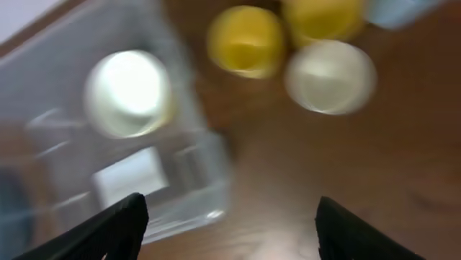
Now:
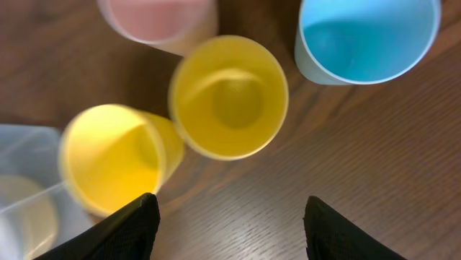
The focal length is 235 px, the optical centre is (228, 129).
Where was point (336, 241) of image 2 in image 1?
on the gripper
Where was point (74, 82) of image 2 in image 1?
[205, 14]
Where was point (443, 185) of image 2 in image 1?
out of view
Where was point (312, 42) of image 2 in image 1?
out of view
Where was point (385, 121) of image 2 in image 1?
[429, 57]
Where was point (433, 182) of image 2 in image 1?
out of view
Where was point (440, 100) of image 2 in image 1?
out of view
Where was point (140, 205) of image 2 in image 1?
on the gripper
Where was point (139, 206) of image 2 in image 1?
on the gripper
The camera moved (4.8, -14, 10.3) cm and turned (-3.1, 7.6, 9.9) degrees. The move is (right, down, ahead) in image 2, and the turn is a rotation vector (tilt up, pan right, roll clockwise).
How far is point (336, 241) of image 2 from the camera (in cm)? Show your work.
In image 1: it moves with the camera, so can't triangulate
Depth ≈ 6.8 cm
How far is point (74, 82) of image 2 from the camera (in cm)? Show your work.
In image 1: (205, 14)
Lens distortion: small
Corrected for the turn = (205, 14) rotated by (3.1, -7.6, -9.9) degrees = (150, 3)
Parallax in y = 3 - 82 = -79 px
Pixels from centre = 3 - 129 = -126 px
Depth = (focal length · move down - pixels from centre · move ahead) / parallax = (235 · (-14) - (-126) · 10.3) / (-79) = (-3290 - (-1297.8)) / (-79) = -1992.2 / (-79) = 25.2 cm
